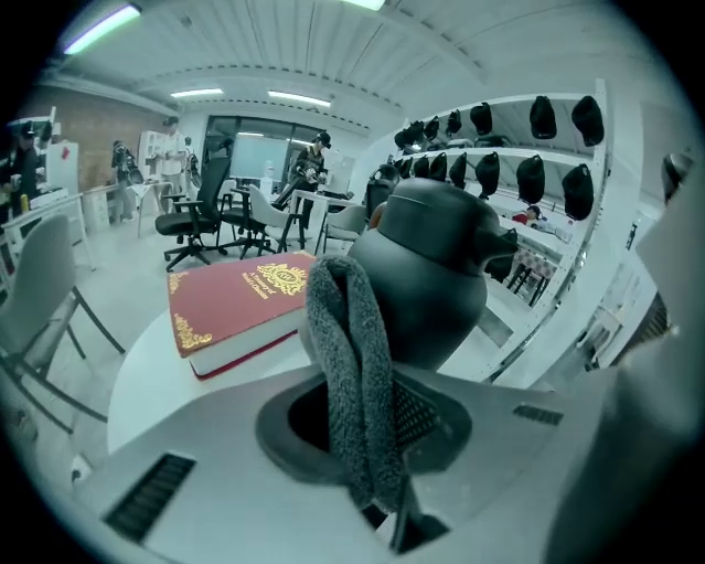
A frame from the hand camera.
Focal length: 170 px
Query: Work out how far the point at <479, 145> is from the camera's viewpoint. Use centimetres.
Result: 84.4 centimetres
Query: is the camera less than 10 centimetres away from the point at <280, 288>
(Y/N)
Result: N
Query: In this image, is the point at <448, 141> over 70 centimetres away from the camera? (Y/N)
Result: Y
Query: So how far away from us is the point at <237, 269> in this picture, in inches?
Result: 9.7 inches
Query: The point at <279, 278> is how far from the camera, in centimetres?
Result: 26.3 centimetres
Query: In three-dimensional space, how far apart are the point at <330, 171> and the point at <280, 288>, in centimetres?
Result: 492.0 centimetres
